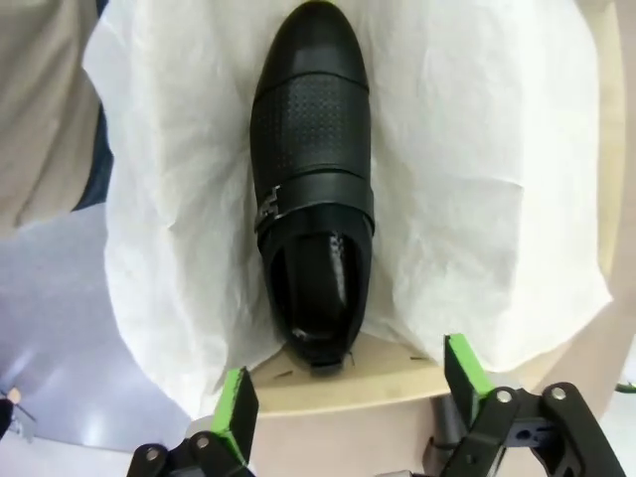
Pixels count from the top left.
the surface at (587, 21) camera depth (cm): 24.6
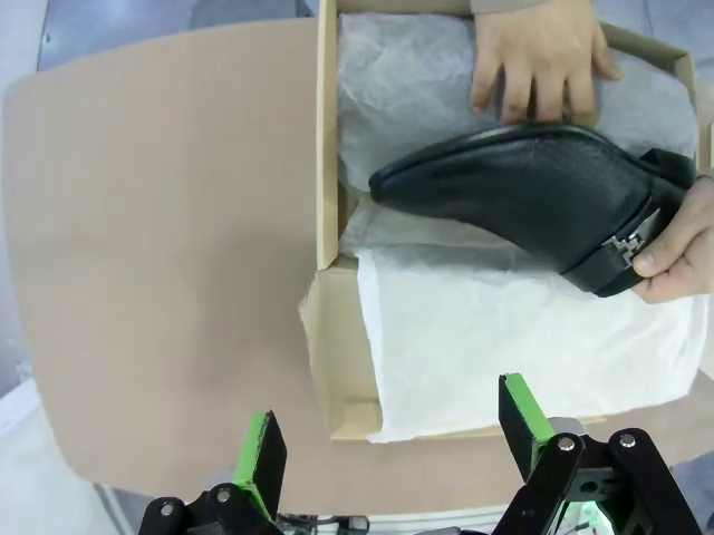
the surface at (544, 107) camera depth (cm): 24.4
